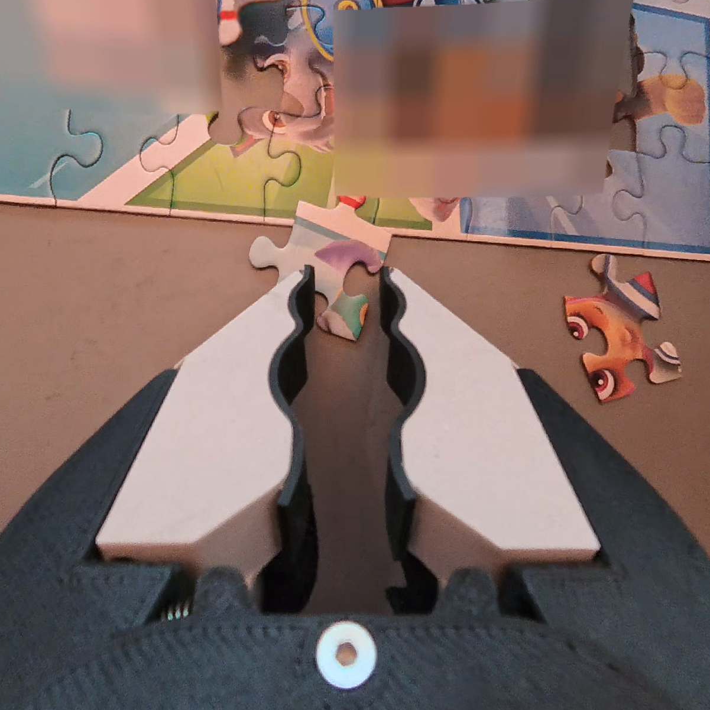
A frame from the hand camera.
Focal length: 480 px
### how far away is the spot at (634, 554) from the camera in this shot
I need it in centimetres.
Looking through the camera, the spot at (634, 554) is about 6.5 cm away.

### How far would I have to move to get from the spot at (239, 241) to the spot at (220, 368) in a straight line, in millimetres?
The distance from the spot at (239, 241) to the spot at (220, 368) is 72 mm.

